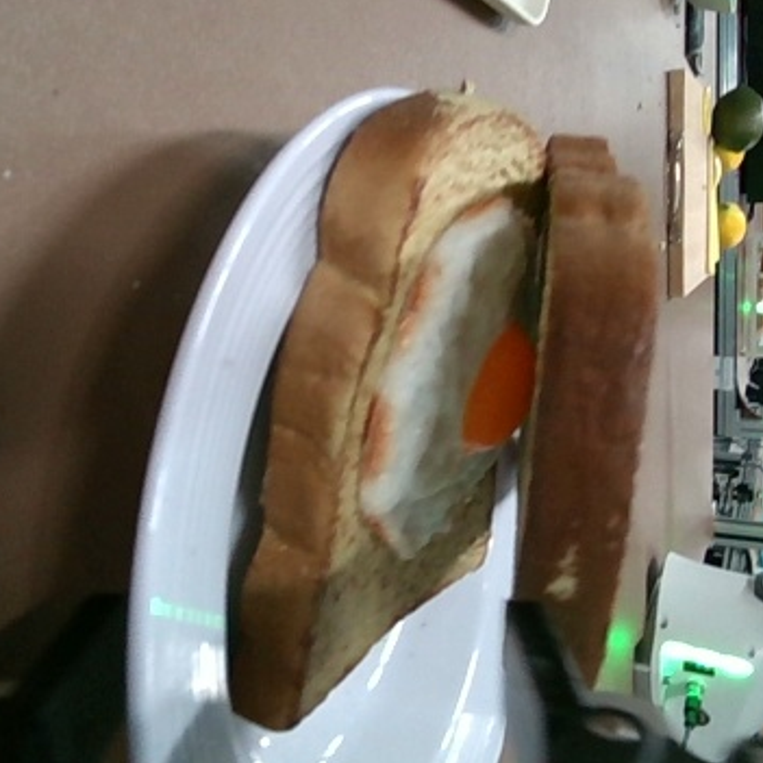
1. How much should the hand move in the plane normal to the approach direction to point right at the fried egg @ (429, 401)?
23 mm to the right and 47 mm up
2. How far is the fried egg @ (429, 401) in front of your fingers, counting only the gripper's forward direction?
25 mm
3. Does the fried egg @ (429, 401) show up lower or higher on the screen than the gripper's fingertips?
higher
